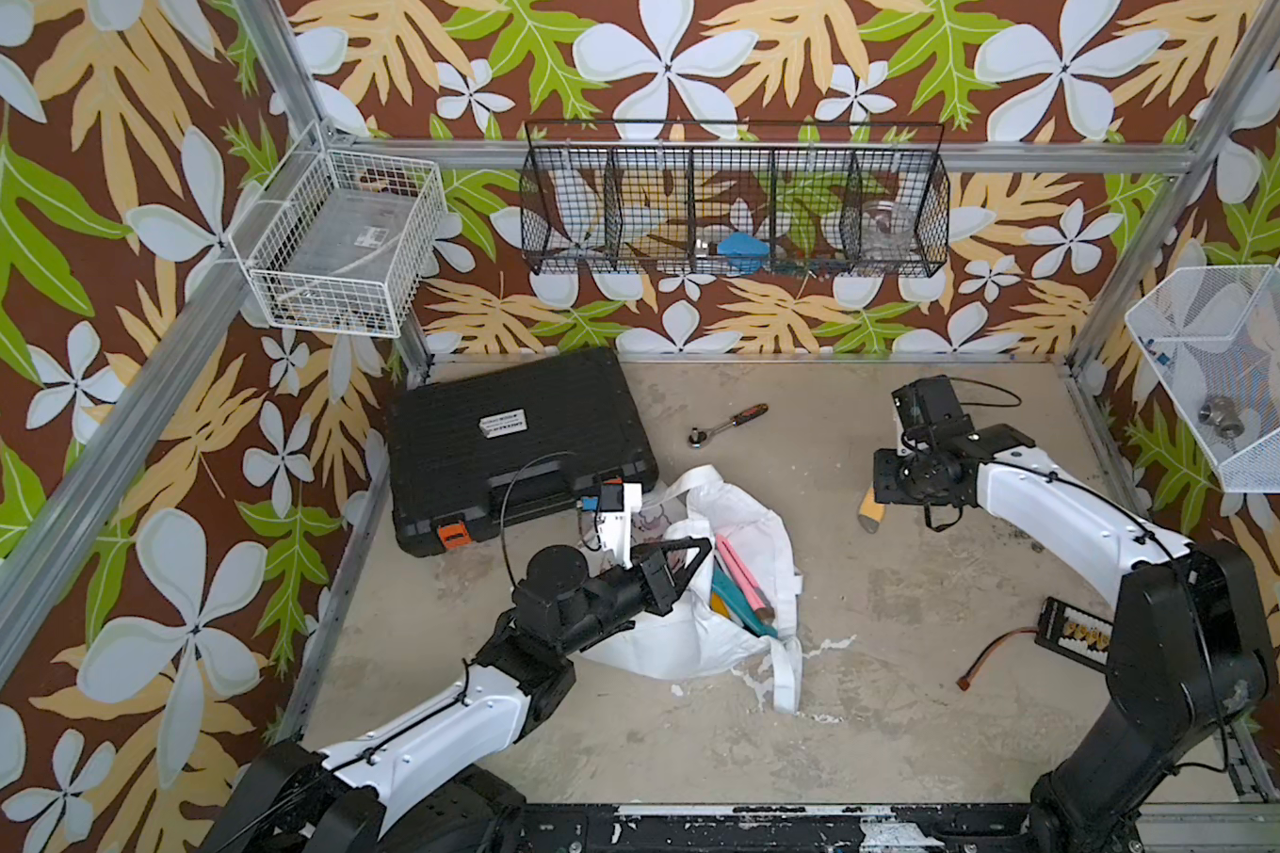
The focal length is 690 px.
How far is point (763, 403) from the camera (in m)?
1.162
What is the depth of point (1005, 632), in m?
0.922
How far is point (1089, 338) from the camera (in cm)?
121.7
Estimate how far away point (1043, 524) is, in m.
0.585
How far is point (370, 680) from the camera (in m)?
0.884
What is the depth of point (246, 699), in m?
0.811
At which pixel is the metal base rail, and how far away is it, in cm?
(615, 845), 76.5 cm
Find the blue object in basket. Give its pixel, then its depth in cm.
(746, 252), 96.1 cm
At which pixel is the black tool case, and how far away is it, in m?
(477, 451), 1.022 m
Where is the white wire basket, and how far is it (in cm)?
(343, 239), 86.5 cm
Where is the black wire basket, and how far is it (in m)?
(617, 214), 1.005 m
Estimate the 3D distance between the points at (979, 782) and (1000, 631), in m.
0.198
